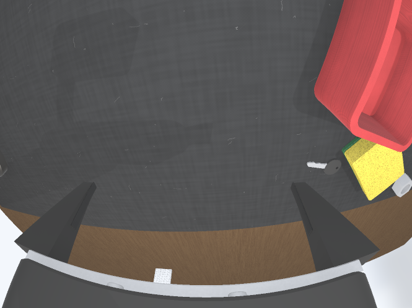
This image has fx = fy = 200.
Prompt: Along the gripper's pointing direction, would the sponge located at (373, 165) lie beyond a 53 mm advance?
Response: Yes

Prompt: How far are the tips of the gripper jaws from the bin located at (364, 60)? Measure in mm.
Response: About 141 mm

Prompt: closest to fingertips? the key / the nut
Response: The key

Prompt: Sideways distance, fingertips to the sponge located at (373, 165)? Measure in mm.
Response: Right by 206 mm

